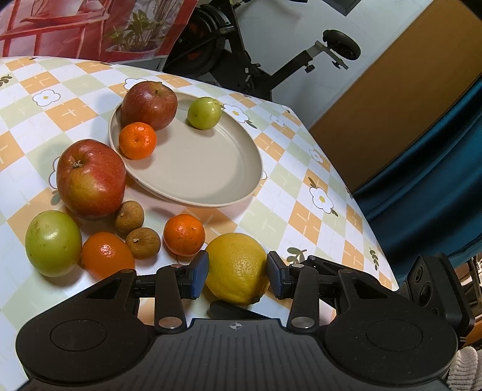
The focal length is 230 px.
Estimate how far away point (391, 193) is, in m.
0.727
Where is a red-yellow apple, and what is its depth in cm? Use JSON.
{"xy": [90, 179], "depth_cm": 13.0}
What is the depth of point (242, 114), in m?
0.409
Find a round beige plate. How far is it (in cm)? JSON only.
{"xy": [196, 171], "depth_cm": 25.6}
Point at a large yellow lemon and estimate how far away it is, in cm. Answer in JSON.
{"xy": [236, 268], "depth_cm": 14.9}
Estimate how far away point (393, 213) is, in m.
0.605
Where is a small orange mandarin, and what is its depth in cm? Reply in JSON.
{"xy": [138, 140], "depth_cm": 19.8}
